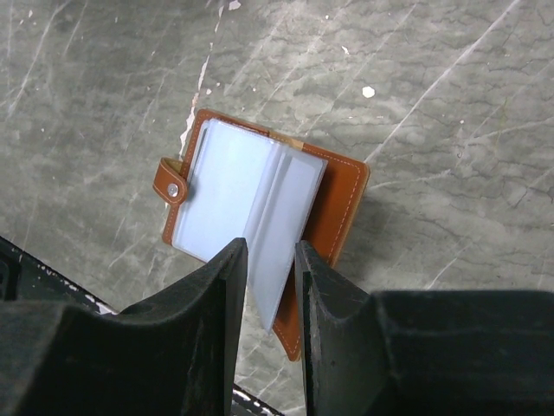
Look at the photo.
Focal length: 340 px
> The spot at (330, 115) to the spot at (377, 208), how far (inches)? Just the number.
2.6
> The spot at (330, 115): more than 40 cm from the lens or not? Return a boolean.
false
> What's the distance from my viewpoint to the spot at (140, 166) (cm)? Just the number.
26.8
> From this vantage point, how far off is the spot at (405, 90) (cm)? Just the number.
19.7
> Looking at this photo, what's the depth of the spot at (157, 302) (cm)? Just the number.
8.2
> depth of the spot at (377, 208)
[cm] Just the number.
20.7
